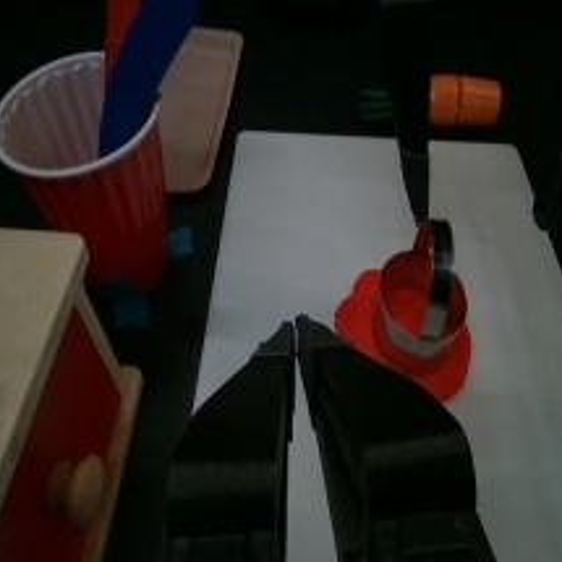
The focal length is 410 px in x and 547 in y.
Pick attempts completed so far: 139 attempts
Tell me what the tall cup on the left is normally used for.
A cup like that is normally used for holding drinks.

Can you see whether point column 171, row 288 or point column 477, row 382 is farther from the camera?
point column 171, row 288

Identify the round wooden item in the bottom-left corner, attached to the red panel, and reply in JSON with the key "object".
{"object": "wooden knob"}

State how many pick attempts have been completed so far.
So far, 139 pick attempts have been completed.

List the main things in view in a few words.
Red cup, blue utensil, white board, metal cutter, red dough, orange container, wooden drawer unit, tray

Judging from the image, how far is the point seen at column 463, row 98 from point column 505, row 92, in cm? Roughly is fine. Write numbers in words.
nine centimetres

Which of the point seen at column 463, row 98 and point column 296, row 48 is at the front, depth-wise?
the point seen at column 463, row 98

